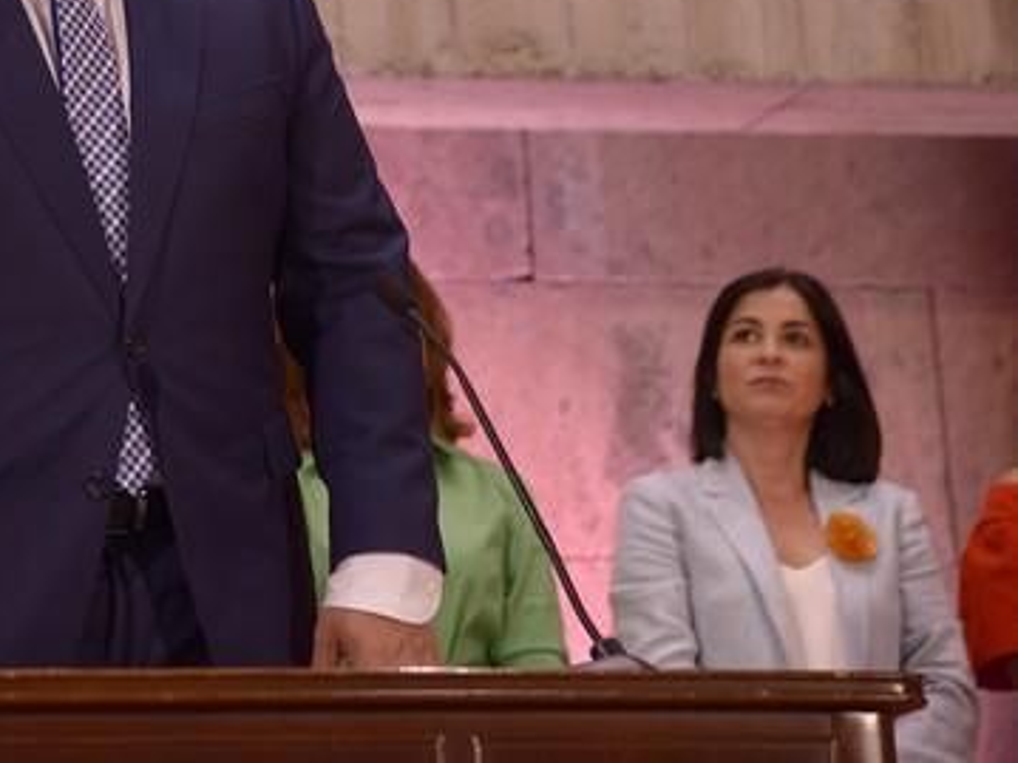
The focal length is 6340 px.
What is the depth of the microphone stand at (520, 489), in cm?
466.4
